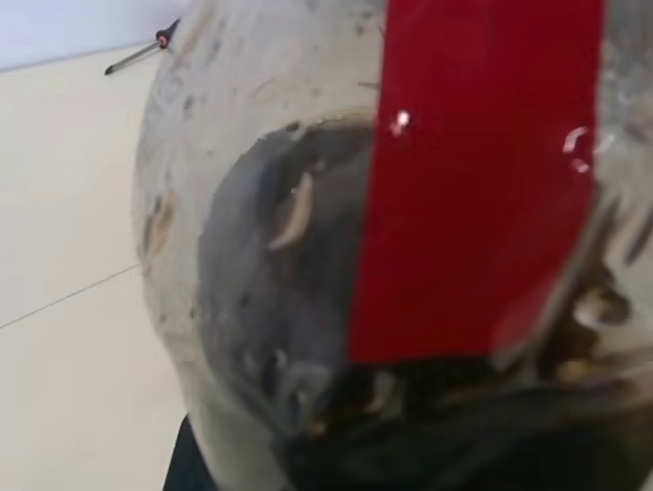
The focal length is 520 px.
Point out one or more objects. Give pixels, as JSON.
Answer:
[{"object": "dark drink", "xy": [475, 468]}, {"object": "bottle", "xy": [421, 256]}]

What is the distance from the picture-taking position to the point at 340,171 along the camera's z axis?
112mm

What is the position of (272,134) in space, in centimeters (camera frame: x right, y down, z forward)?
(-1.2, -2.5, 11.6)

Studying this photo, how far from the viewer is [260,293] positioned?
0.115 m

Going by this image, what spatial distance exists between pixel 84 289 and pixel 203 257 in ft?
0.410

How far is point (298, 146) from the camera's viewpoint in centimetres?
11.3

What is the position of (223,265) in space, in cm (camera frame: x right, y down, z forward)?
(-2.4, 0.5, 12.0)

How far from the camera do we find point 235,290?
0.119 meters

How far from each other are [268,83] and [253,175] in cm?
2.1

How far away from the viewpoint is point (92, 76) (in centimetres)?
47.2

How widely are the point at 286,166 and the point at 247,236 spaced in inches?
0.72

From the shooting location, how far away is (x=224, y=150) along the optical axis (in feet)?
0.401

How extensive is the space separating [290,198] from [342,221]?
0.041ft

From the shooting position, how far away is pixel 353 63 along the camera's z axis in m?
0.114

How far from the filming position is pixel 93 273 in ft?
0.754
